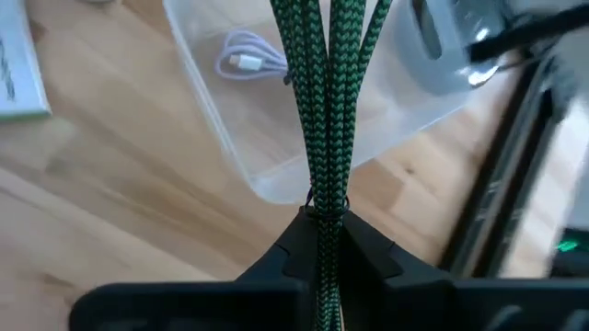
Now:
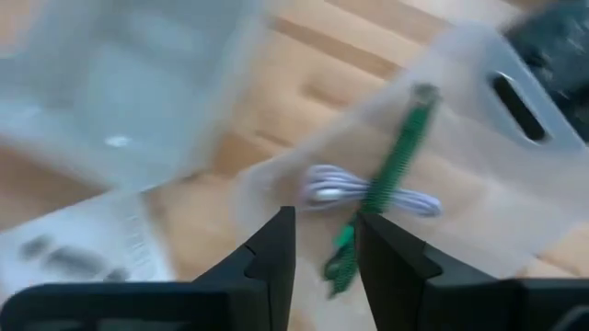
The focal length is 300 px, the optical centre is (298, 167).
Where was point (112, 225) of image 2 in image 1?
out of view
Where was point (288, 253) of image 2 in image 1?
on the gripper
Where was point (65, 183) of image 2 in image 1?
out of view
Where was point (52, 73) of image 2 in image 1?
out of view
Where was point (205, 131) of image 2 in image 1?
out of view
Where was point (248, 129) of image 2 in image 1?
out of view
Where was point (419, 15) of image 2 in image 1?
out of view
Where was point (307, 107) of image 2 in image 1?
out of view
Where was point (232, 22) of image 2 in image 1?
out of view
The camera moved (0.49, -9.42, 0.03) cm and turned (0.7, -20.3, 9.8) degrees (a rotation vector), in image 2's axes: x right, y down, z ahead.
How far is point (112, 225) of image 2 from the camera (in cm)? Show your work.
In image 1: out of view, so can't triangulate
Depth: about 22.3 cm
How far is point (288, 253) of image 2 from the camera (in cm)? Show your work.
In image 1: it moves with the camera, so can't triangulate
Depth: about 8.2 cm
